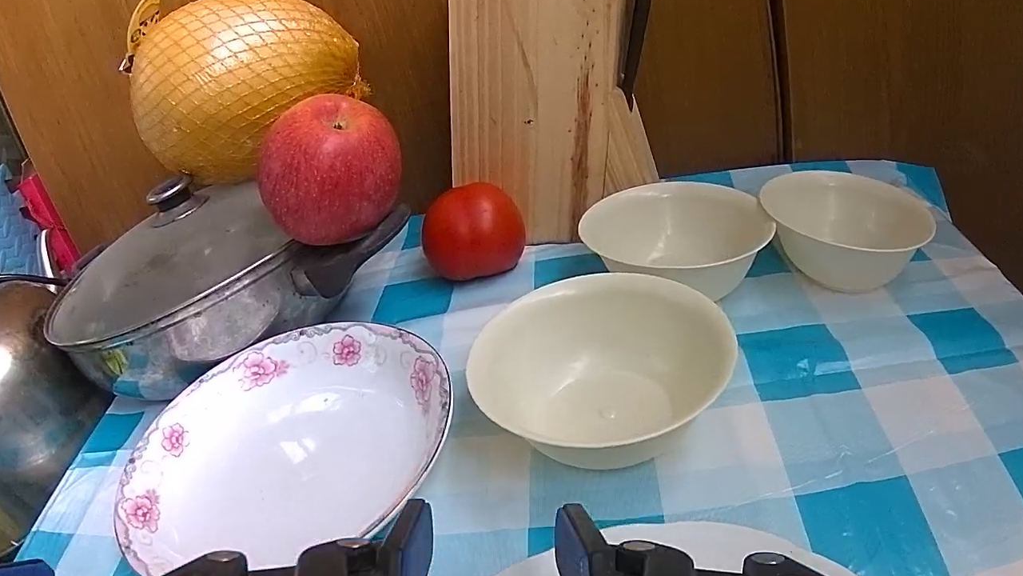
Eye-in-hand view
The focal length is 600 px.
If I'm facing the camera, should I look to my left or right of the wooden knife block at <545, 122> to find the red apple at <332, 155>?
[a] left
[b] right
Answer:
b
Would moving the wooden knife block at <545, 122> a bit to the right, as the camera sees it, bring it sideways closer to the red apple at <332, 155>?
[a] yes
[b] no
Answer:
b
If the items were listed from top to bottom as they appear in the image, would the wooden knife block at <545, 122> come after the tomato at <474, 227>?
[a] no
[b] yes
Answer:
a
